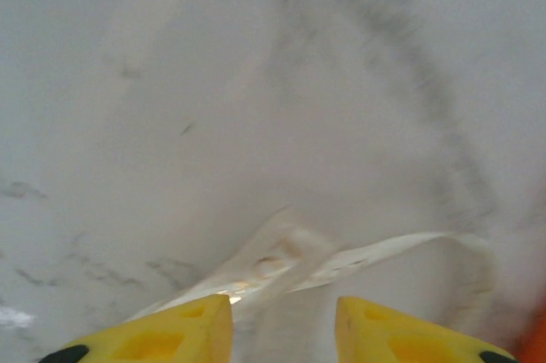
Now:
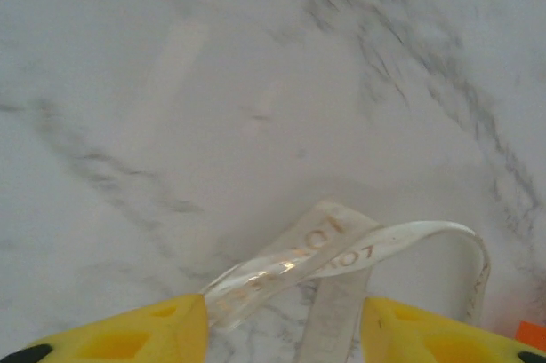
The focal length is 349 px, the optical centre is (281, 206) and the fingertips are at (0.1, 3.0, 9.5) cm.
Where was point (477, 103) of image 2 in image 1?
[429, 77]
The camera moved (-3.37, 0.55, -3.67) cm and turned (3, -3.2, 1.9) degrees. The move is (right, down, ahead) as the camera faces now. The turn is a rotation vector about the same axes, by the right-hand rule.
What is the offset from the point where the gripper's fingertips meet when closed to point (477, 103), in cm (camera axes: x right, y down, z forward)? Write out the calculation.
In image 1: (429, 77)
Lens distortion: small
Corrected for the turn = (429, 77) rotated by (-3, 3.2, -1.9) degrees = (445, 89)
Disparity in x = 445 − 477 = -32 px
Pixels from centre = 445 − 281 = 164 px
Depth = (focal length × move right − pixels from centre × move ahead) / disparity = (349 × (-3.37) − 164 × (-3.67)) / (-32) = (-1176.13 − (-601.88)) / (-32) = -574.25 / (-32) = 17.9 cm
Right of the camera = (x − centre x) × depth / focal length = (477 − 281) × 17.9 / 349 = 10.1 cm
Down from the camera = (y − centre y) × depth / focal length = (103 − 206) × 17.9 / 349 = -5.3 cm
Offset = (right, down, depth) − fingertips = (10.1, -5.3, 17.9) − (0.1, 3.0, 9.5) = (10.0, -8.3, 8.4) cm
Between the fingers? no
